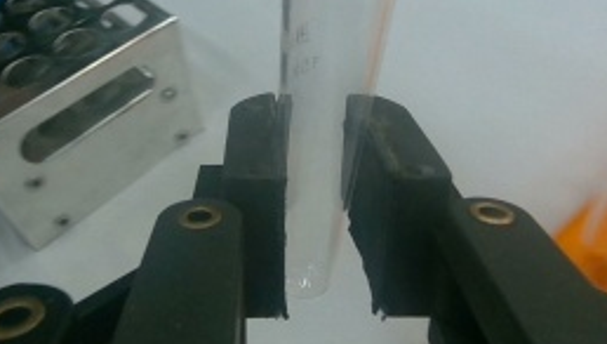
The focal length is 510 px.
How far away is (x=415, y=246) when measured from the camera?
0.08 metres

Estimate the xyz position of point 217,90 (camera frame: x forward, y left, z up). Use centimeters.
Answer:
(29.0, 5.0, 4.7)

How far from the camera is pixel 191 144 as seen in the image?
0.873 feet

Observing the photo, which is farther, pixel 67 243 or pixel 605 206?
pixel 67 243

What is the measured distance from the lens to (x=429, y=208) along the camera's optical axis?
0.08 meters

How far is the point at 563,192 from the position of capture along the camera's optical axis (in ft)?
0.79

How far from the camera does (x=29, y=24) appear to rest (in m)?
0.21

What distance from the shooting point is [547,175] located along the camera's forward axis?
24.7cm

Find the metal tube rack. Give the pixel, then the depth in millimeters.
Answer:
[12, 38], 209 millimeters

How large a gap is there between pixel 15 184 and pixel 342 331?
0.14 meters

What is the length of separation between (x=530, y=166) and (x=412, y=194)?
19.6 centimetres

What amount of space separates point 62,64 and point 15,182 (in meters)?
0.05

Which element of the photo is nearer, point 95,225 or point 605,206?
point 605,206

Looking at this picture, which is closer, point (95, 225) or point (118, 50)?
point (118, 50)

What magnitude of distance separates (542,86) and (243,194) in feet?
0.83

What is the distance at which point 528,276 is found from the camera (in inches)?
2.50

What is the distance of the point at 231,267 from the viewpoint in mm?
63

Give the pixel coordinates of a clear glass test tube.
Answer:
(339, 38)

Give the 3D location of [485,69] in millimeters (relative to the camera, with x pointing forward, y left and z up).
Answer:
(292, -103, 58)
